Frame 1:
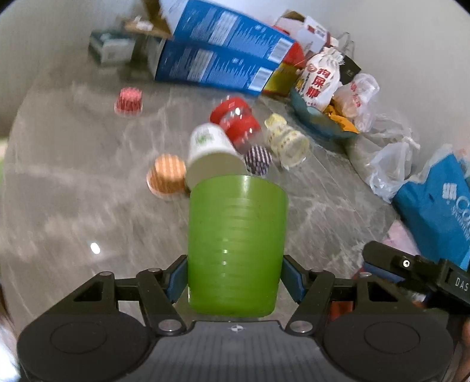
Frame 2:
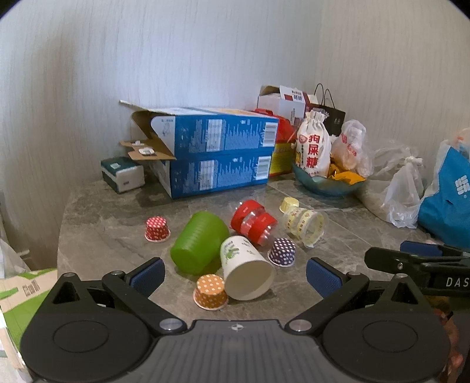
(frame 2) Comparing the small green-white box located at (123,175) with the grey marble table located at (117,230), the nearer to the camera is the grey marble table.
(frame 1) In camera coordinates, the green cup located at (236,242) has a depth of 11.9 centimetres.
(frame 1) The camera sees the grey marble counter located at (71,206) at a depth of 19.0 centimetres.
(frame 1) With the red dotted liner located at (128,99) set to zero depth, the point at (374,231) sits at 11.3 centimetres.
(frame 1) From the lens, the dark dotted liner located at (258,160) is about 32.9 centimetres away.
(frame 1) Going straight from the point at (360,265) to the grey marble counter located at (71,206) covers 43.3 centimetres.
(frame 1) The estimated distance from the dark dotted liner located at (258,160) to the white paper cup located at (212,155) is 11.0 centimetres.
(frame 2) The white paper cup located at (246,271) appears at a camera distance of 27.5 centimetres.
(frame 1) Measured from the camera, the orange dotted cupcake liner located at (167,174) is 23.7 centimetres away.
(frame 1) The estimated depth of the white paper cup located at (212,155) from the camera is 23.7 centimetres.
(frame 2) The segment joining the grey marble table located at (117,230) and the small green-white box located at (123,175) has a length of 18.6 centimetres.
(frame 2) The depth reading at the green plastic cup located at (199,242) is 31.8 centimetres.
